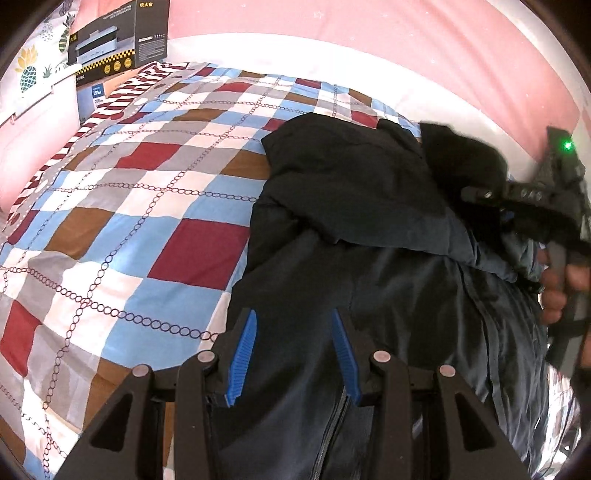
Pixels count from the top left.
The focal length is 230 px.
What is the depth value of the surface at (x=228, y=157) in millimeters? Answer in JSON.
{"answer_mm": 280}
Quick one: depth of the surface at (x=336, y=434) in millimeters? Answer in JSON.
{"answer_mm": 107}
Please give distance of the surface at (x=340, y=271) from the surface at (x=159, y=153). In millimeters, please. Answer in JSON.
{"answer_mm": 286}
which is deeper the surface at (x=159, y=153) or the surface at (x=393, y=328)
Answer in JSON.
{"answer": "surface at (x=159, y=153)"}
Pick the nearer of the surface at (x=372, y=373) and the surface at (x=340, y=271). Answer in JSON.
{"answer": "surface at (x=372, y=373)"}
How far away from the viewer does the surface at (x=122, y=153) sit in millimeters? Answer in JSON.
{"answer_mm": 244}
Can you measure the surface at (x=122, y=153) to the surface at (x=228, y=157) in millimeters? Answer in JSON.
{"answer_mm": 171}
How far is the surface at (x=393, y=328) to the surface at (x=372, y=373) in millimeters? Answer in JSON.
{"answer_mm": 96}
